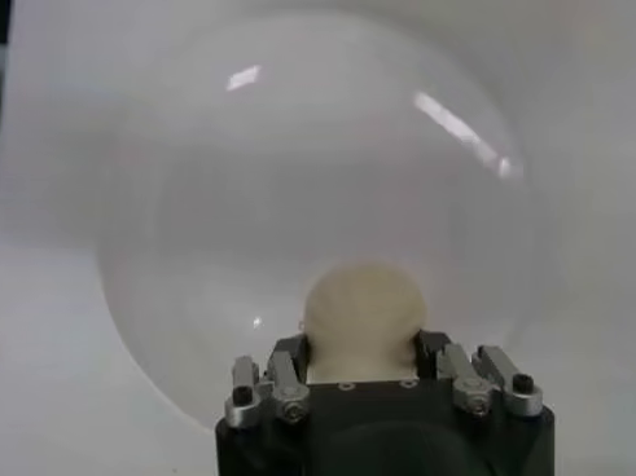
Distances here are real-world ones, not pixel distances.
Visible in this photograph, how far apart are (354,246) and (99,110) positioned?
0.701ft

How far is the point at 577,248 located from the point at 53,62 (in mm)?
435

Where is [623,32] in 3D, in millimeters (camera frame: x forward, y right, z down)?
(364, 271, -182)

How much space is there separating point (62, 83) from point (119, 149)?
0.069m

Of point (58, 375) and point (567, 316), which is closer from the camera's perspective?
point (58, 375)

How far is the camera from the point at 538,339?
34.1 cm

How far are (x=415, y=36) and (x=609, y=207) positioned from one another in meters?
0.221

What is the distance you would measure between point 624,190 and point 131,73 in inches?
16.34

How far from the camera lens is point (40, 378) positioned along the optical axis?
1.005 feet

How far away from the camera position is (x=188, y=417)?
0.313 m

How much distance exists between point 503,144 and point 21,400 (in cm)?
40.8

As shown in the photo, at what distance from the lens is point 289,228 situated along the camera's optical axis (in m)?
0.328

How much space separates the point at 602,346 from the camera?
1.135 ft

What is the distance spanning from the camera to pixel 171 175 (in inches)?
12.47

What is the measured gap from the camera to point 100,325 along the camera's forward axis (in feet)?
1.023

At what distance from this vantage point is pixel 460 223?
337mm

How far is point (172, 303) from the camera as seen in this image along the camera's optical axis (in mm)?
316

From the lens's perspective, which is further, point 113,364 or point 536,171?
point 536,171

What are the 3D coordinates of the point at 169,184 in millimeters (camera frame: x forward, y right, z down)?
(317, -108, -39)

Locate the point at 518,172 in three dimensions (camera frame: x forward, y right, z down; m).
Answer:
(0.344, 0.166, -0.054)
